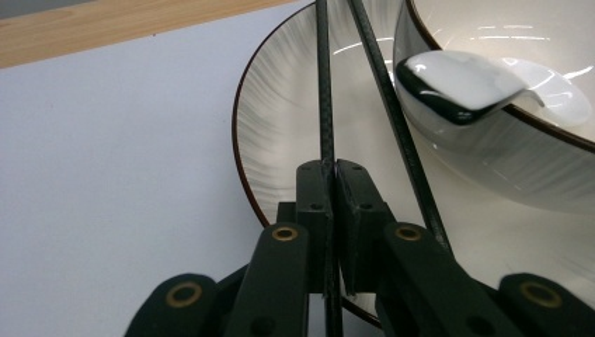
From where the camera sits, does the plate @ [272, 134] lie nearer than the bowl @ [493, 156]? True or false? False.
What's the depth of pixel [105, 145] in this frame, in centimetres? Approximately 16.1 centimetres.
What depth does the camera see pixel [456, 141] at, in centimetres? Approximately 8.9 centimetres.
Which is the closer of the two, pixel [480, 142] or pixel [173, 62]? Pixel [480, 142].
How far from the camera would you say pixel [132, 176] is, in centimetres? Approximately 15.0 centimetres.
